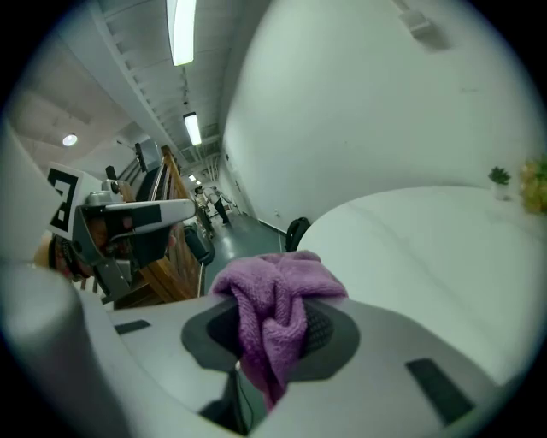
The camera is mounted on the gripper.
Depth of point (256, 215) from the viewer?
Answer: Roughly 286.8 centimetres.
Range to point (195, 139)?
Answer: Roughly 209.6 centimetres.
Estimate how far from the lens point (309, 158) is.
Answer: Roughly 83.9 centimetres.
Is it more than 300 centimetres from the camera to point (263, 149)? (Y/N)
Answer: N.
